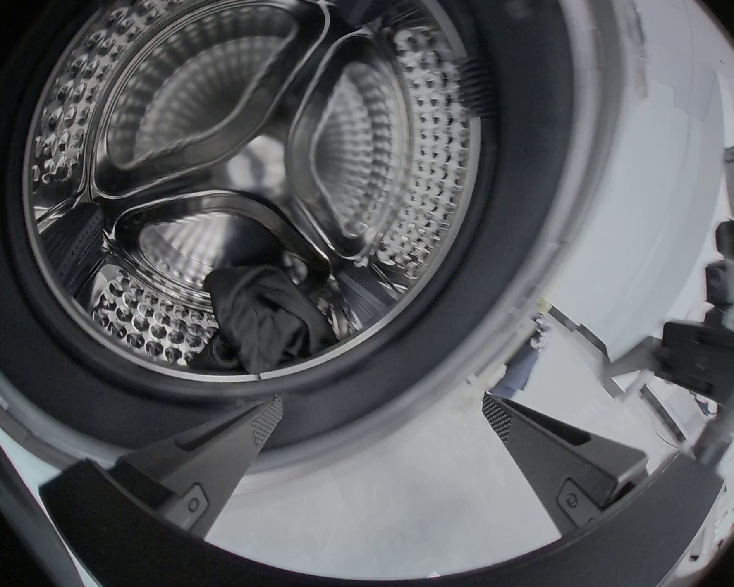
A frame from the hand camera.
In camera coordinates, the spot at pixel (364, 264) has a depth of 43.0 cm.
In camera coordinates, the spot at pixel (212, 410) has a depth of 13.6 cm.
In camera coordinates, the spot at pixel (251, 362) has a depth of 16.8 cm.
In camera coordinates, the spot at pixel (225, 360) has a depth of 16.7 cm.
In camera coordinates, the spot at pixel (301, 412) has a depth of 16.5 cm.
In camera coordinates, the spot at pixel (554, 387) has a depth of 79.7 cm.
The spot at pixel (503, 390) appears at a camera distance of 45.7 cm.
The Euclidean distance from the spot at pixel (225, 360) to the spot at pixel (301, 412) measures 8.1 cm.
